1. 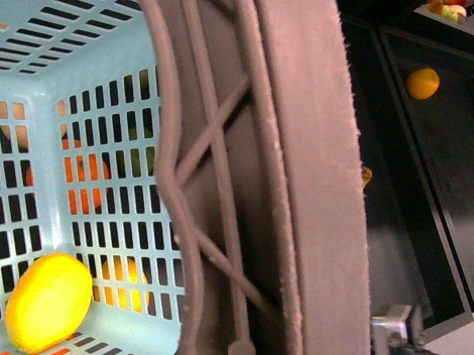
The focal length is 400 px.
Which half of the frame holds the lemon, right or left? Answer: Left
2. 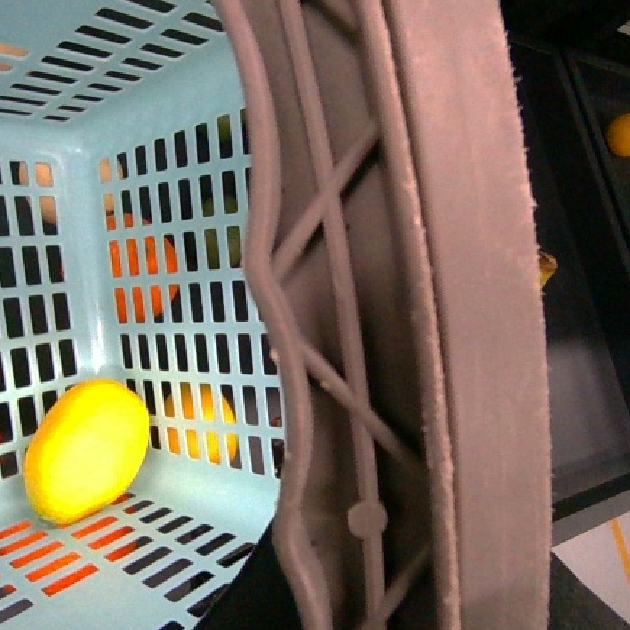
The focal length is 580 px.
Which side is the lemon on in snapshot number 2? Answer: Right
